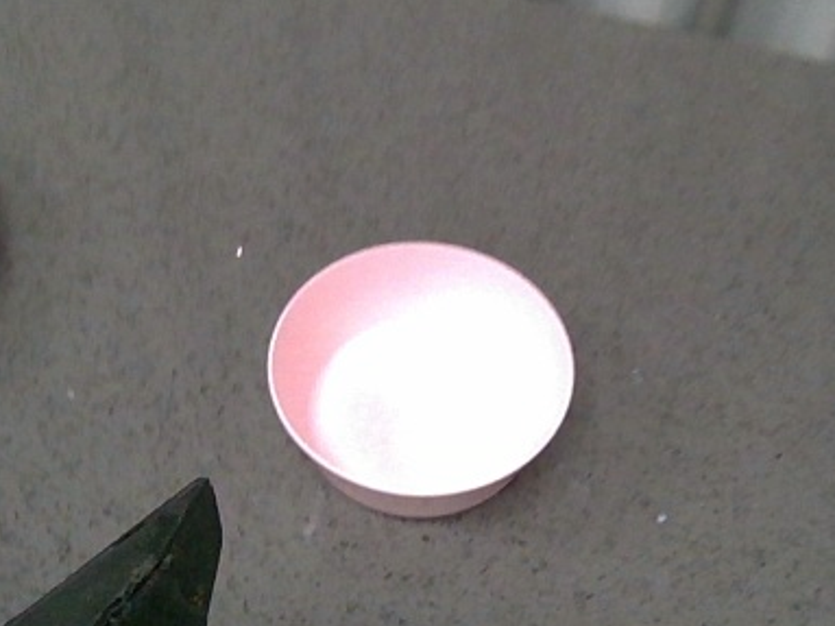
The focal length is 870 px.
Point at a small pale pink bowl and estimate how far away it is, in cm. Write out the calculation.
Position in the image: (421, 360)
Opposite edges: (324, 268), (515, 471)
Span in the image = sqrt((515 - 324)^2 + (471 - 268)^2) = 279 px
Actual span: about 11.5 cm
Depth = focal length * actual span / span in the image = 870 * 11.5 / 279 = 35.9 cm
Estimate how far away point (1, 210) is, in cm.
42.9
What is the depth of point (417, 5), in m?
0.580
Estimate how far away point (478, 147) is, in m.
0.495
